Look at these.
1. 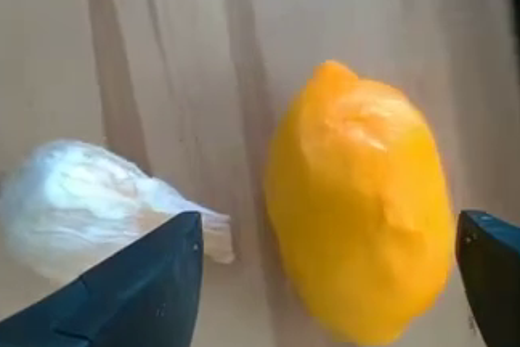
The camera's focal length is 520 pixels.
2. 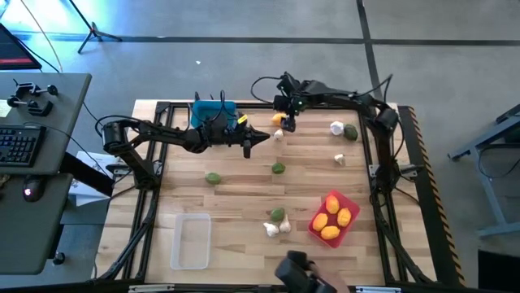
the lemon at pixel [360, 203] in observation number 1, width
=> Something like 4.8 centimeters.
